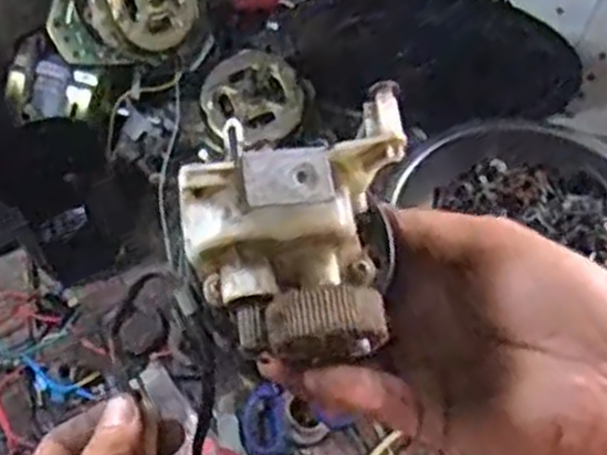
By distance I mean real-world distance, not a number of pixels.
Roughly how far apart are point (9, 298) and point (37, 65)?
0.785 ft

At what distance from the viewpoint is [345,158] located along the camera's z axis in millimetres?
286

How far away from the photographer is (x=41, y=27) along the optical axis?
86.6 centimetres

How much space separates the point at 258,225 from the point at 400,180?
0.656 metres

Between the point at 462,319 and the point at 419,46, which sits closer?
the point at 462,319

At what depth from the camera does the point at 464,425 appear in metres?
0.302

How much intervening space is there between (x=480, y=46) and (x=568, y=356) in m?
0.575

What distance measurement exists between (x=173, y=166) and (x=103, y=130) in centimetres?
8.5

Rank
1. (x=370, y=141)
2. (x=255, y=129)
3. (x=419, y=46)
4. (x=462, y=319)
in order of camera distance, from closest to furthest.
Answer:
1. (x=370, y=141)
2. (x=462, y=319)
3. (x=419, y=46)
4. (x=255, y=129)

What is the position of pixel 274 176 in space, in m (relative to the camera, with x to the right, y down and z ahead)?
(-0.009, -0.016, 0.276)

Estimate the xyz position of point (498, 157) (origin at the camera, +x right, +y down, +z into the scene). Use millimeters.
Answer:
(205, -74, 954)

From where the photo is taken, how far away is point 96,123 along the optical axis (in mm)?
923

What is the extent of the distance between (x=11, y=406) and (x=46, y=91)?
1.061ft

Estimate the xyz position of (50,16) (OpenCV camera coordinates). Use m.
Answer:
(-0.251, -0.210, 0.857)

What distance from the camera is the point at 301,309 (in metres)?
0.274

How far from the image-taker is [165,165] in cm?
93.6

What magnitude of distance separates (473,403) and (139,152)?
690 mm

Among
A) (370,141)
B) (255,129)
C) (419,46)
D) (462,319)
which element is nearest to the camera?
(370,141)

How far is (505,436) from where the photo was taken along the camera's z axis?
29.6cm

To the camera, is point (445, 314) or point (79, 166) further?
point (79, 166)

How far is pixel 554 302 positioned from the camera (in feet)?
0.972

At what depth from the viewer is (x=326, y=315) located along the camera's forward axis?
271 mm

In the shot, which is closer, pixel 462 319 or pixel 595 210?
pixel 462 319
